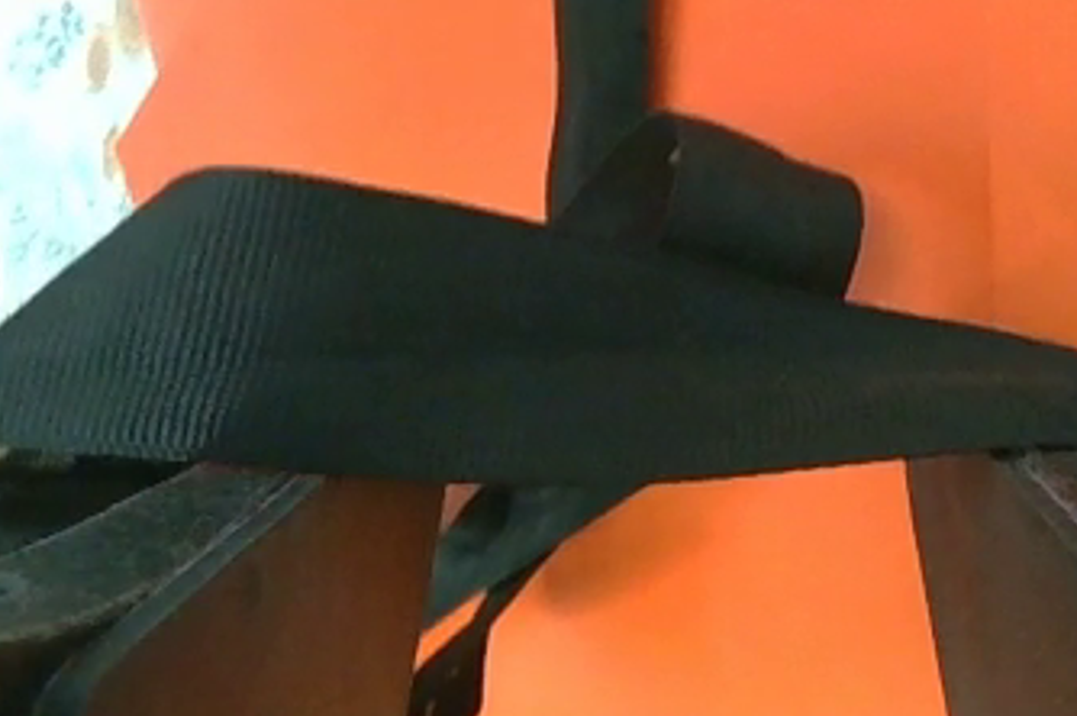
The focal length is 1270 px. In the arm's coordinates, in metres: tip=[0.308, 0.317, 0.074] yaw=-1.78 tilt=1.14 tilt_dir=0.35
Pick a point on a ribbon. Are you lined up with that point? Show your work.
Ribbon: at (556, 343)
Spot straight below the gripper: (672, 374)
Error right in the picture: about 0.021 m (as if seen from straight overhead; perspective puts the point's pixel left of the landing spot)
Error up in the picture: about 0.007 m
Picture right, in the arm's axes = (cos(yaw), sin(yaw)) = (cos(-1.78), sin(-1.78)) = (-0.208, -0.978)
Picture up, in the arm's axes = (-sin(yaw), cos(yaw)) = (0.978, -0.208)
Move = error right * picture right + error up * picture up = 0.021 * (-0.208, -0.978) + 0.007 * (0.978, -0.208) = (0.002, -0.022) m
Target = tip + move = (0.308, 0.317) + (0.002, -0.022) = (0.310, 0.295) m
Distance to move = sqrt(0.002^2 + (-0.022)^2) = 0.022 m
Lined up (within 0.02 m)? 0.022 >= 0.02, so no
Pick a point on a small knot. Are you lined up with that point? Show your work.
Small knot: at (746, 201)
Spot straight below the gripper: (672, 374)
Error right in the picture: about 0.006 m
Error up in the picture: about 0.021 m
Picture right, in the arm's axes = (cos(yaw), sin(yaw)) = (cos(-1.78), sin(-1.78)) = (-0.208, -0.978)
Picture up, in the arm's axes = (-sin(yaw), cos(yaw)) = (0.978, -0.208)
Move = error right * picture right + error up * picture up = 0.006 * (-0.208, -0.978) + 0.021 * (0.978, -0.208) = (0.019, -0.010) m
Target = tip + move = (0.308, 0.317) + (0.019, -0.010) = (0.327, 0.307) m
Distance to move = sqrt(0.019^2 + (-0.010)^2) = 0.021 m
Lined up (within 0.02 m)? 0.021 >= 0.02, so no
